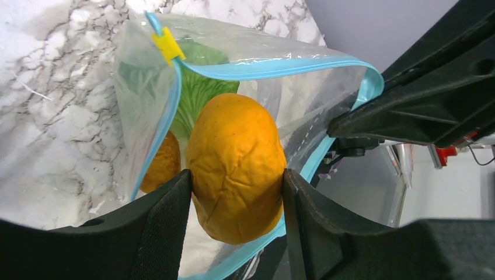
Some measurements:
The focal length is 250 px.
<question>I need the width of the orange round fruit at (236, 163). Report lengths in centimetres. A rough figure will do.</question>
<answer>5</answer>
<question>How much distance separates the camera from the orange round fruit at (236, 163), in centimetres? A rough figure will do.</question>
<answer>12</answer>
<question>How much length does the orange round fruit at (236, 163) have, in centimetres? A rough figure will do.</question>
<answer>8</answer>
